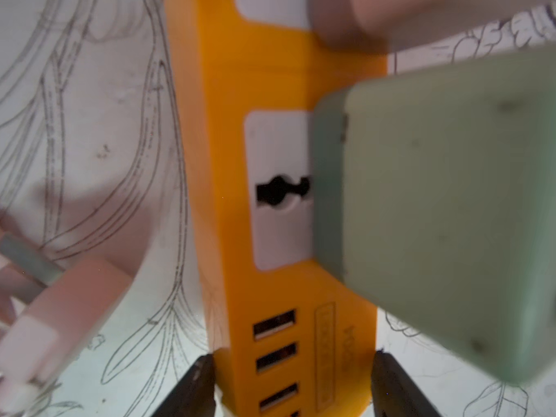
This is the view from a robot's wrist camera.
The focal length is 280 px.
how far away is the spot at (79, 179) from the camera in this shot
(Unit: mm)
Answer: 99 mm.
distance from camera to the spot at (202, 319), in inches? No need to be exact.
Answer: 4 in.
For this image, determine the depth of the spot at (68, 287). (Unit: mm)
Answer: 81 mm.
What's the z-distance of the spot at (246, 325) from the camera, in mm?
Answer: 67 mm.
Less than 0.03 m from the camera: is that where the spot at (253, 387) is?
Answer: No.
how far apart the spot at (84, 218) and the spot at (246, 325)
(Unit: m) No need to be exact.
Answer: 0.07 m.
